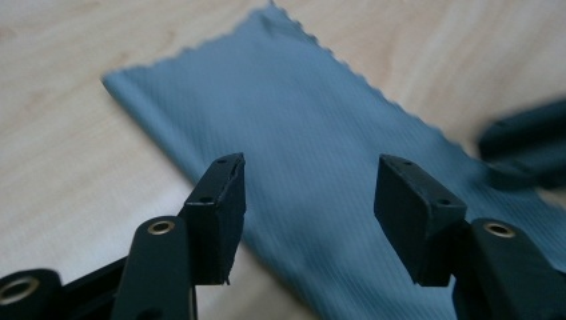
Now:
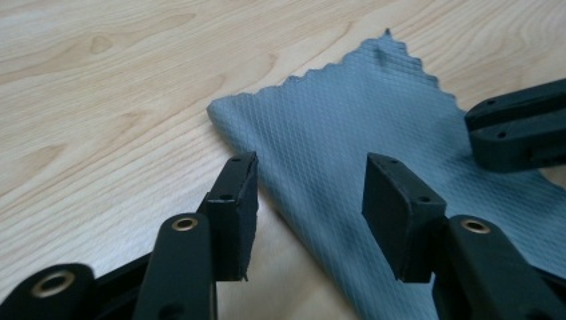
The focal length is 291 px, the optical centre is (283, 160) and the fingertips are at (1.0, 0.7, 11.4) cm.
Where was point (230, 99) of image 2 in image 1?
[124, 71]
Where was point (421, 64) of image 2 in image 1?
[300, 25]
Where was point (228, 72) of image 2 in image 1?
[130, 51]
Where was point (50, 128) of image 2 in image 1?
out of view
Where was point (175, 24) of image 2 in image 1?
[81, 13]
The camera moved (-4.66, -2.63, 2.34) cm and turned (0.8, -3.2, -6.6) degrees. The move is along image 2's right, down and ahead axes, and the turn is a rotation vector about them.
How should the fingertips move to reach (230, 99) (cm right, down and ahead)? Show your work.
In image 1: (124, 71)
Lens distortion: small
Without the rotation = (124, 71) rotated by (-0.8, 3.2, 6.6) degrees = (156, 62)
Disparity in x = 156 - 230 = -74 px
Pixels from centre = 156 - 283 = -127 px
Depth = (focal length * move right - pixels from centre * move ahead) / disparity = (291 * (-4.66) - (-127) * 2.34) / (-74) = (-1356.06 - (-297.18)) / (-74) = -1058.88 / (-74) = 14.3 cm
Right of the camera = (x - centre x) * depth / focal length = (230 - 283) * 14.3 / 291 = -2.6 cm
Down from the camera = (y - centre y) * depth / focal length = (99 - 160) * 14.3 / 291 = -3.0 cm
From the fingertips = (right, down, depth) - fingertips = (-2.6, -3.0, 14.3) - (1.0, 0.7, 11.4) = (-3.6, -3.7, 2.9) cm
Would closing now pinch that exact spot? no
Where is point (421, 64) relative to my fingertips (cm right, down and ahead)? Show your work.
In image 1: (300, 25)
Lens distortion: small
Without the rotation = (300, 25) rotated by (-0.8, 3.2, 6.6) degrees = (331, 33)
Disparity in x = 331 - 421 = -90 px
Pixels from centre = 331 - 283 = 48 px
Depth = (focal length * move right - pixels from centre * move ahead) / disparity = (291 * (-4.66) - 48 * 2.34) / (-90) = (-1356.06 - 112.32) / (-90) = -1468.38 / (-90) = 16.3 cm
Right of the camera = (x - centre x) * depth / focal length = (421 - 283) * 16.3 / 291 = 7.7 cm
Down from the camera = (y - centre y) * depth / focal length = (64 - 160) * 16.3 / 291 = -5.4 cm
From the fingertips = (right, down, depth) - fingertips = (7.7, -5.4, 16.3) - (1.0, 0.7, 11.4) = (6.7, -6.1, 4.9) cm
Would closing now pinch that exact spot? no
